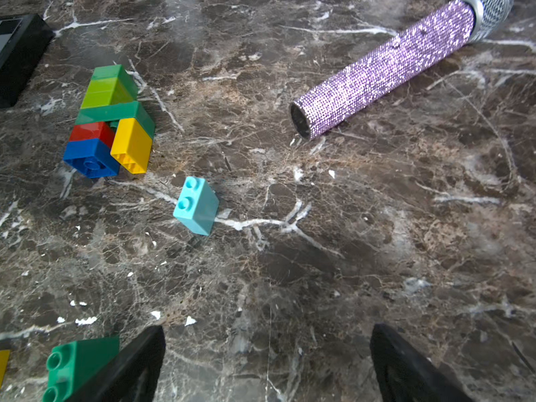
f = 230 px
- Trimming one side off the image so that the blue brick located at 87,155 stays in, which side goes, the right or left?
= right
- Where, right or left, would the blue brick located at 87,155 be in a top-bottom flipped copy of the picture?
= left
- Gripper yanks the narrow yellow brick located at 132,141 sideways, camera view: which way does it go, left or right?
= right
